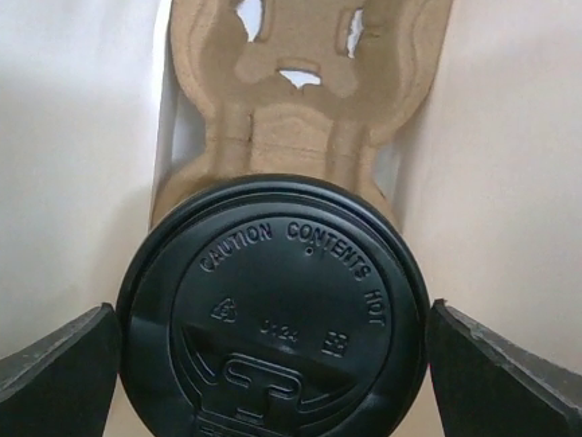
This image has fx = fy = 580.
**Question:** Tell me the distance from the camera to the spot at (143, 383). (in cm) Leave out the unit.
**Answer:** 14.2

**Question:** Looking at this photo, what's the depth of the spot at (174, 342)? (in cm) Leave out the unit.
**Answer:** 14.2

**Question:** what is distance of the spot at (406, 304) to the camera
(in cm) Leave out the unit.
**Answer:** 14.1

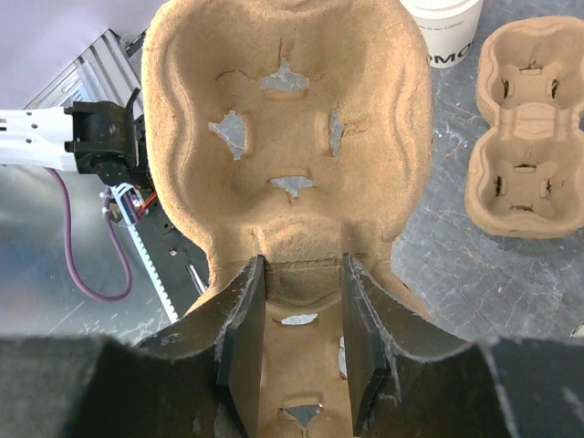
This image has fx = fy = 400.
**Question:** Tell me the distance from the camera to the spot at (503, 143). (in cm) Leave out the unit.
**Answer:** 37.3

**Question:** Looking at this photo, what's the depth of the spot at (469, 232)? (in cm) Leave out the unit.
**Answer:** 42.5

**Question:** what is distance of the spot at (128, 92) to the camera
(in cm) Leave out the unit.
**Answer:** 66.5

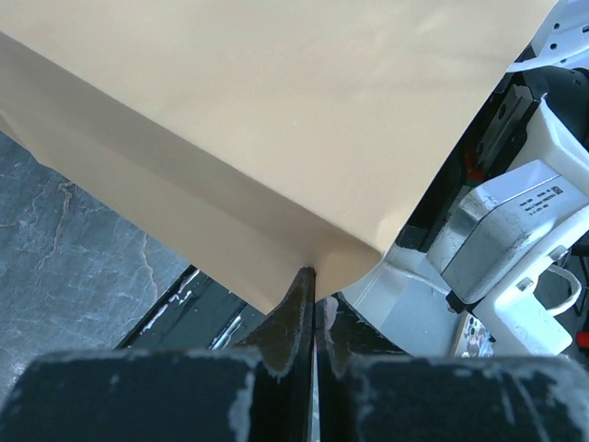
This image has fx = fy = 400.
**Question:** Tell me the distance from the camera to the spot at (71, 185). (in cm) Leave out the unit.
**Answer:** 29.6

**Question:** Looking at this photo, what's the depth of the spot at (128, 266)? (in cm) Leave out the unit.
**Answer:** 32.1

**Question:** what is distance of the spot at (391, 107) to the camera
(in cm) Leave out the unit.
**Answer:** 12.3

